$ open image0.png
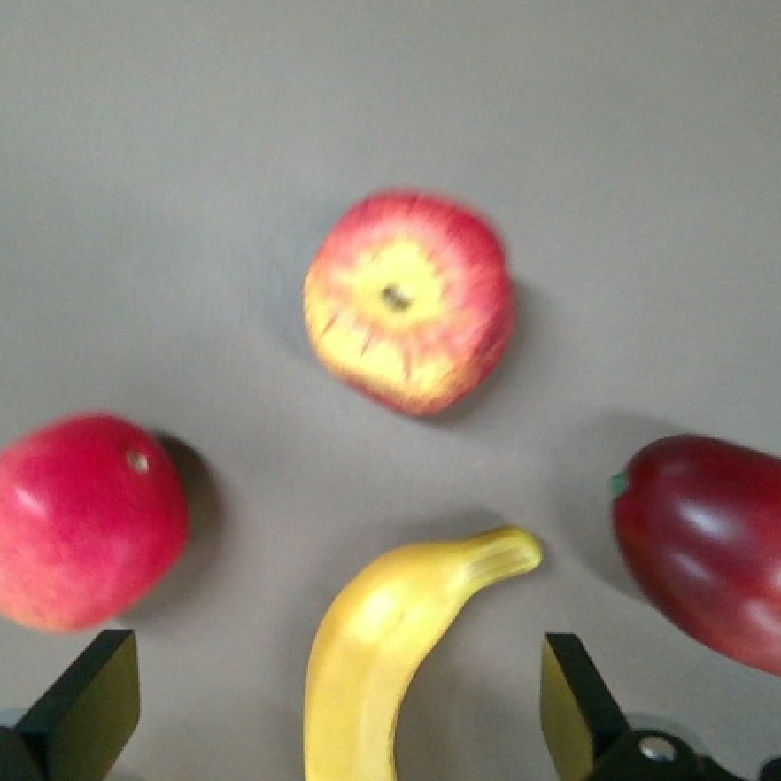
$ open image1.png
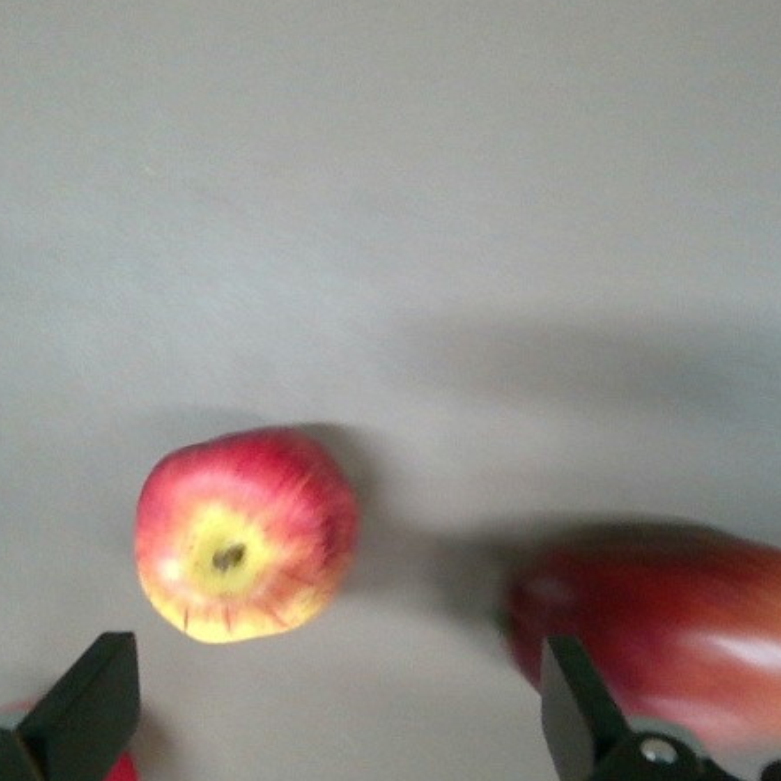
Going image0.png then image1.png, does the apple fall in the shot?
yes
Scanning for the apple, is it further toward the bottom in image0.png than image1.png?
no
